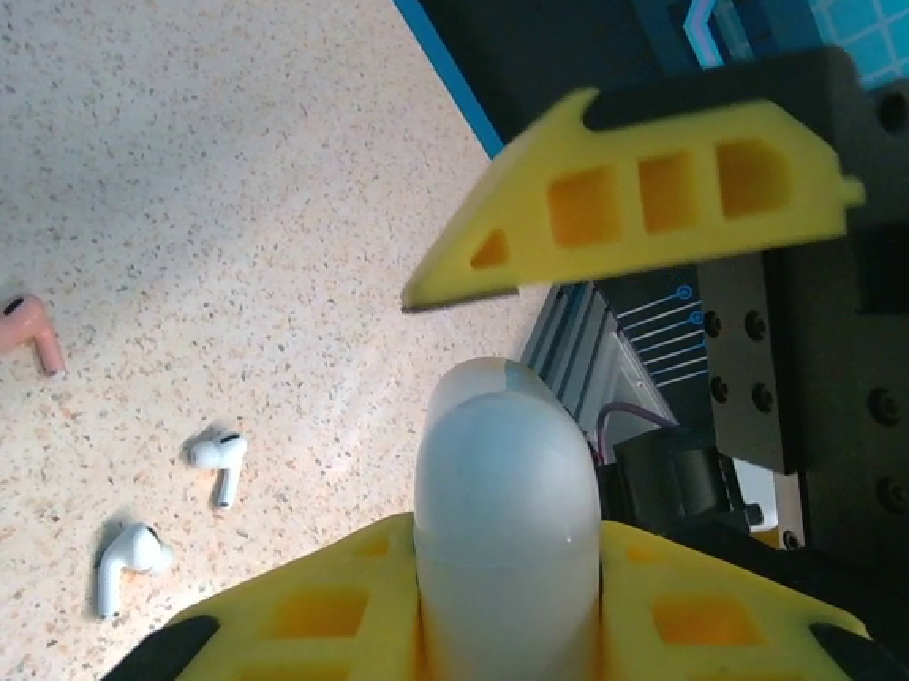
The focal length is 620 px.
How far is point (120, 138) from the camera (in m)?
0.284
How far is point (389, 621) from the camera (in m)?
0.066
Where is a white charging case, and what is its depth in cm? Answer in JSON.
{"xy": [506, 490], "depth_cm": 6.4}
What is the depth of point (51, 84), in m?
0.265
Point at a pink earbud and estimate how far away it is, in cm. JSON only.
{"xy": [29, 332], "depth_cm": 21.9}
